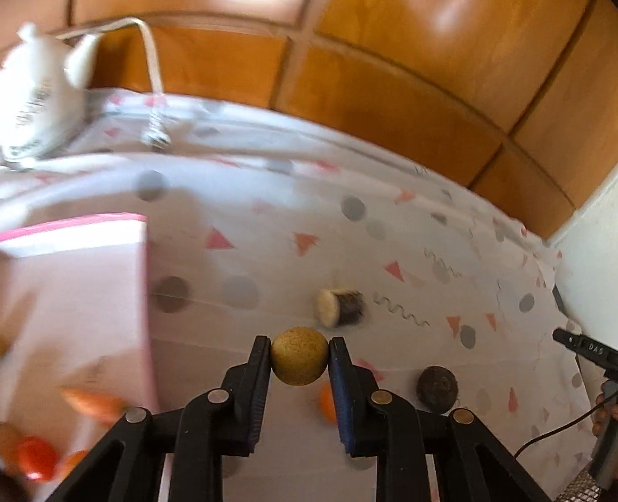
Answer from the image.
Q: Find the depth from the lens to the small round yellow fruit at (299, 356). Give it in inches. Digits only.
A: 4.0
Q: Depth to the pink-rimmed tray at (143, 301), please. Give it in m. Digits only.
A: 0.146
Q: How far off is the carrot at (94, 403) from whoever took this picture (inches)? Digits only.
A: 4.1
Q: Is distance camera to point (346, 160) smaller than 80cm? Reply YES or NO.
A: YES.
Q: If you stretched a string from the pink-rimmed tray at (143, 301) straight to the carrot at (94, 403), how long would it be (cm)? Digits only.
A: 7.4
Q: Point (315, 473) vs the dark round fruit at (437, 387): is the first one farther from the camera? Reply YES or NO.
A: NO.
